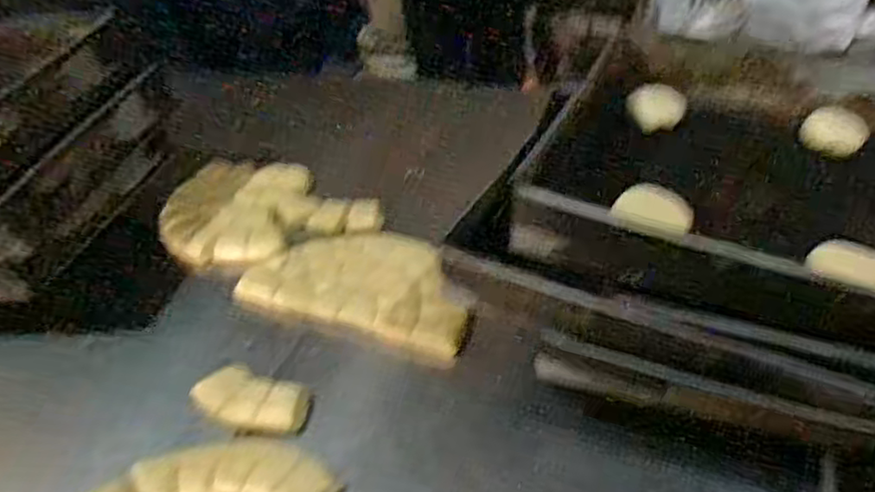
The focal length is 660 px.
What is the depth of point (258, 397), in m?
0.741
